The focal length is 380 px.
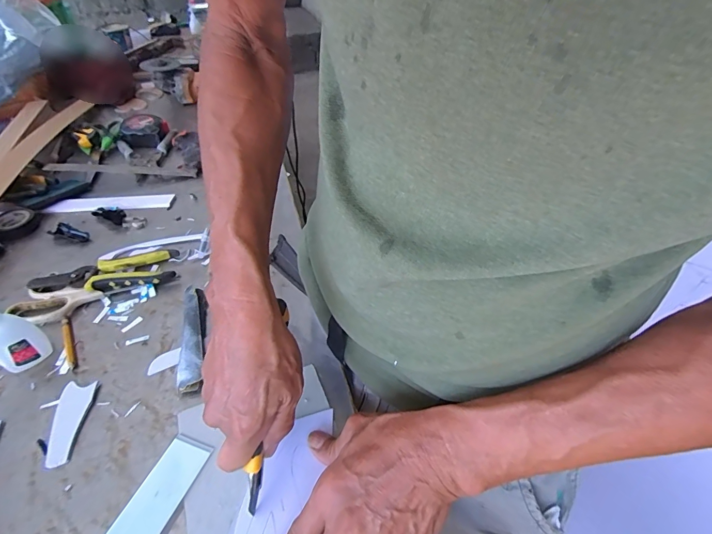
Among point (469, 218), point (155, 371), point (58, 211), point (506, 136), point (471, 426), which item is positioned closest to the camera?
point (506, 136)

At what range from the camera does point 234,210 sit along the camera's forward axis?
28.6 centimetres

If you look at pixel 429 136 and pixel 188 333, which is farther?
pixel 188 333

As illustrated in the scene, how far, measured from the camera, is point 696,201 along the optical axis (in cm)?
14.9

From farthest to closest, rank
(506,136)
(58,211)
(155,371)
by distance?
(58,211) > (155,371) > (506,136)

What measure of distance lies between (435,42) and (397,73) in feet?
0.078

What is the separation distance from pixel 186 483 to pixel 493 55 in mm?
373

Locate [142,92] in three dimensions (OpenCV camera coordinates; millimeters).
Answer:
(-566, -464, 1018)

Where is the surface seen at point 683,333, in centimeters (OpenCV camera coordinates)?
(19.1, 3.9, 22.4)

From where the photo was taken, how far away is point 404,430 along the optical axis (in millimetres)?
275

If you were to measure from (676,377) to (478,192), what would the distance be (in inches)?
6.02

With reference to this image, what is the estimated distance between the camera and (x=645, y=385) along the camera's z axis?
21.8cm

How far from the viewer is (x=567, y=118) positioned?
0.146 m

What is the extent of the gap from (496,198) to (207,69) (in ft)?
0.839

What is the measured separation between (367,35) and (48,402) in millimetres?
446

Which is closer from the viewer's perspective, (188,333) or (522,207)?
(522,207)

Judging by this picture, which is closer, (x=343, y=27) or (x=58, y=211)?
(x=343, y=27)

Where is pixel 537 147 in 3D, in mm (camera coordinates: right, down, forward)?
(75, -50, 160)

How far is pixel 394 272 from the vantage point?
0.224 m

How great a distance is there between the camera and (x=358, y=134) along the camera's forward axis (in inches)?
9.55

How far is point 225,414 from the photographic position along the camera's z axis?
0.279 metres

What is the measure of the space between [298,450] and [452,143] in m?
0.289

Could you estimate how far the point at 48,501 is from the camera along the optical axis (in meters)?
0.319
